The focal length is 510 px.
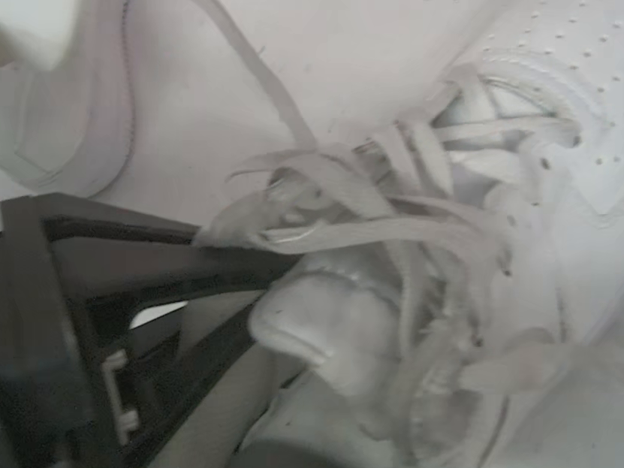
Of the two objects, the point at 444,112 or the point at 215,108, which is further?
the point at 215,108

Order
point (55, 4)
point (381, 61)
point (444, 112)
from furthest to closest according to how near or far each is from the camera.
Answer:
point (381, 61) > point (444, 112) > point (55, 4)

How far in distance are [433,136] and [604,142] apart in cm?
6.0

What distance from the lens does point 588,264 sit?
0.624ft

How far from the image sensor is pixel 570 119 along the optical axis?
0.189 metres

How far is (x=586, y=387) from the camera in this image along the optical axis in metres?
0.213

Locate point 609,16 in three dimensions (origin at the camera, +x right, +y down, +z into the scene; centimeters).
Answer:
(10.3, -7.3, 20.0)

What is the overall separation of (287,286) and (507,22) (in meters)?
0.140

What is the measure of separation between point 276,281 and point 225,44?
0.639ft

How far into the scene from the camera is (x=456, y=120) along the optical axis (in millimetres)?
187

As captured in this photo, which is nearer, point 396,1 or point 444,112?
point 444,112

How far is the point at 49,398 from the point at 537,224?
0.157m

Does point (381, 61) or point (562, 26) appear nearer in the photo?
point (562, 26)

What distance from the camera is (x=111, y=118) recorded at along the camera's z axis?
27.9 centimetres

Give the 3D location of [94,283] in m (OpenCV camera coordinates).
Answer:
(-0.051, 0.011, 0.111)

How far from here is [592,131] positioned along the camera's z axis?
18.9cm

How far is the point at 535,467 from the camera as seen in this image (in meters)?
0.210

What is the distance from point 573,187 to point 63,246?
164 mm

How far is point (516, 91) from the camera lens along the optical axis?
190 mm

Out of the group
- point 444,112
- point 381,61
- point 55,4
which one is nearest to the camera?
point 55,4

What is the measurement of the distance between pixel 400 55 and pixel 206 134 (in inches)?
4.30

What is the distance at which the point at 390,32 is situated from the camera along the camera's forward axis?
0.271 metres

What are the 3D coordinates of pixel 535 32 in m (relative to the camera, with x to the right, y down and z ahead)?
(0.079, -0.069, 0.201)
